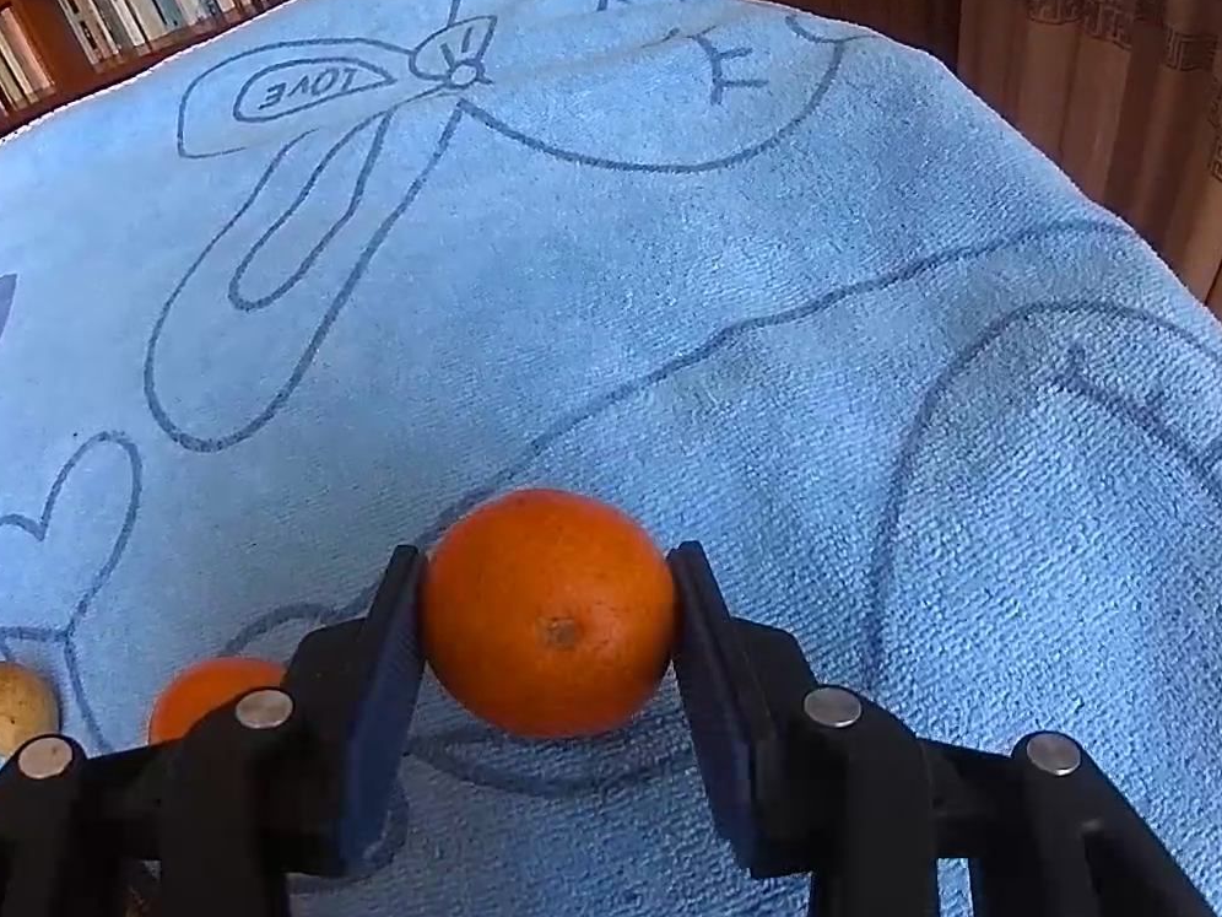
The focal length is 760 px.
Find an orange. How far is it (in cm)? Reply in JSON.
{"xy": [550, 613], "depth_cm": 9.7}
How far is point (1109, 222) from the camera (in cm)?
14.0
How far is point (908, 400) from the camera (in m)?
0.141
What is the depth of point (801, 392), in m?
0.152
